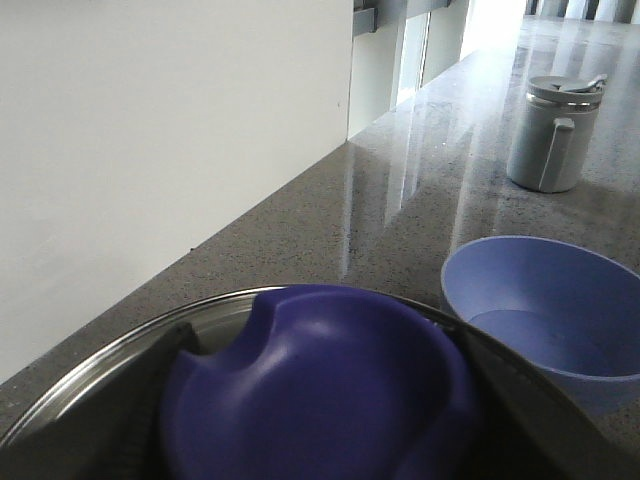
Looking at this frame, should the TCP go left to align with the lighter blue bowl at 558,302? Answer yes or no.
no

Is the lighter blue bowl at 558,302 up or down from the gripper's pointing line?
down

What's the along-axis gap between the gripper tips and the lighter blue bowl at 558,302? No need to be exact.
0.25 meters

